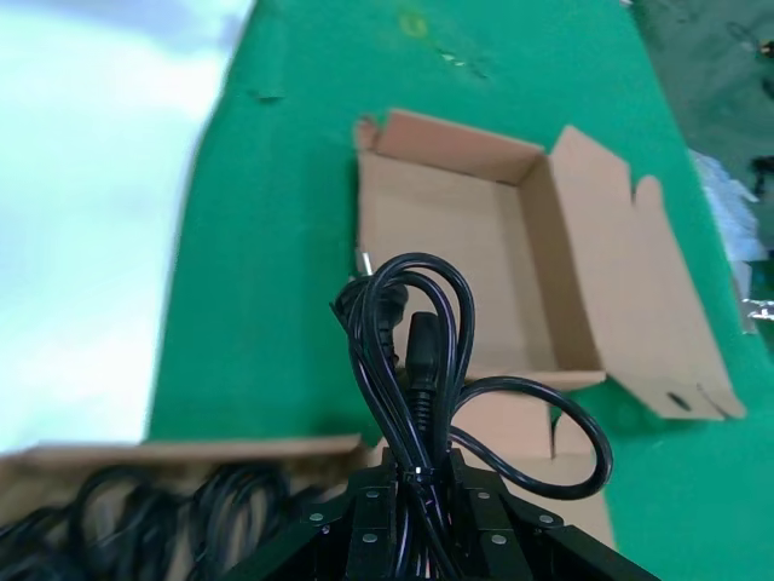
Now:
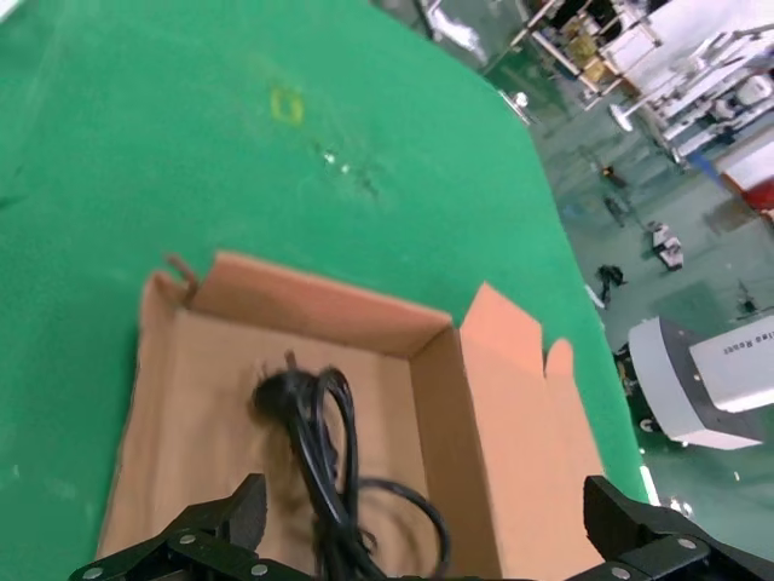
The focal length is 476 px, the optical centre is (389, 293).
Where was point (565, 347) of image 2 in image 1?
[653, 183]
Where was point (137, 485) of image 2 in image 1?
[368, 221]
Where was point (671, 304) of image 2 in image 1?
out of view
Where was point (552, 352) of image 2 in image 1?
[640, 186]
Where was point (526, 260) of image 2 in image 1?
[620, 122]
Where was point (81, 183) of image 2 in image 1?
[306, 88]
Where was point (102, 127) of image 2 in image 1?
[309, 55]
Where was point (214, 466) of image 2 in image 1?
[400, 232]
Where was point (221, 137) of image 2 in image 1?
[375, 52]
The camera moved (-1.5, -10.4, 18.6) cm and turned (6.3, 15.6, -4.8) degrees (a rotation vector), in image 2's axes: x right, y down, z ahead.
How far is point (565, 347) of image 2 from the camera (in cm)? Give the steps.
Match in image 1: (653, 183)
Lens distortion: small
Without the rotation = (653, 183) rotated by (-6.3, -15.6, 4.8) degrees = (505, 260)
Disparity in y = 260 - 347 = -87 px
Pixels from centre = 260 - 293 = -33 px
Depth = (focal length × move down - pixels from centre × move ahead) / disparity = (476 × (-10.4) - (-33) × 18.6) / (-87) = (-4950.4 - (-613.8)) / (-87) = -4336.6 / (-87) = 49.8 cm
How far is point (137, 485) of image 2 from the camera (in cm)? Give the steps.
Match in image 1: (368, 221)
Lens distortion: small
Without the rotation = (368, 221) rotated by (-6.3, -15.6, 4.8) degrees = (238, 265)
Disparity in y = 265 - 485 = -220 px
Pixels from centre = 265 - 293 = -28 px
Depth = (focal length × move down - pixels from centre × move ahead) / disparity = (476 × (-10.4) - (-28) × 18.6) / (-220) = (-4950.4 - (-520.8)) / (-220) = -4429.6 / (-220) = 20.1 cm
